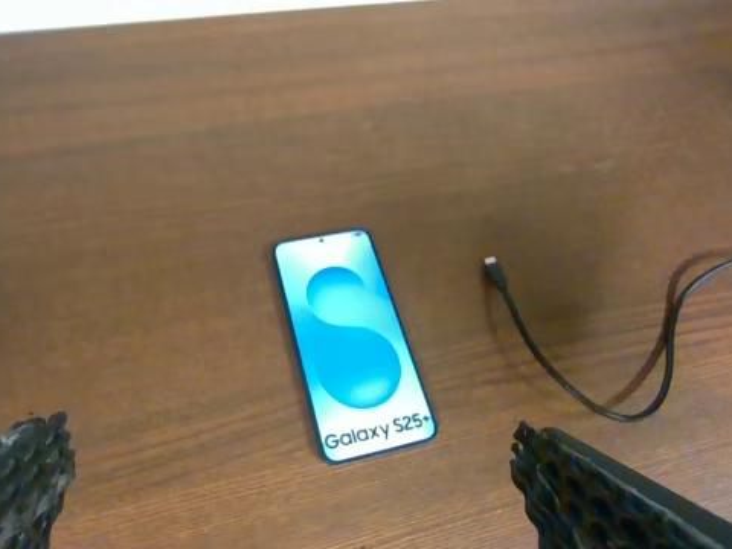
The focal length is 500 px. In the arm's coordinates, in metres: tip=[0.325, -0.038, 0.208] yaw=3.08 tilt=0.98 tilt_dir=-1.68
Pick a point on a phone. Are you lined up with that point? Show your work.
Phone: pixel (368, 397)
Spot straight below the gripper: (275, 520)
Gap right in the image ~ 0.058 m
Gap up in the image ~ 0.072 m
Image right, in the arm's axes = (cos(yaw), sin(yaw)) = (cos(3.08), sin(3.08)) = (-0.998, 0.062)
Image up, in the arm's axes = (-sin(yaw), cos(yaw)) = (-0.062, -0.998)
Move = gap right * image right + gap up * image up = 0.058 * (-0.998, 0.062) + 0.072 * (-0.062, -0.998) = (-0.062, -0.068) m
New position = tip + move = (0.325, -0.038) + (-0.062, -0.068) = (0.263, -0.106) m
Length of the move = sqrt((-0.062)**2 + (-0.068)**2) = 0.092 m
Lined up (within 0.02 m)? 0.092 >= 0.02, so no
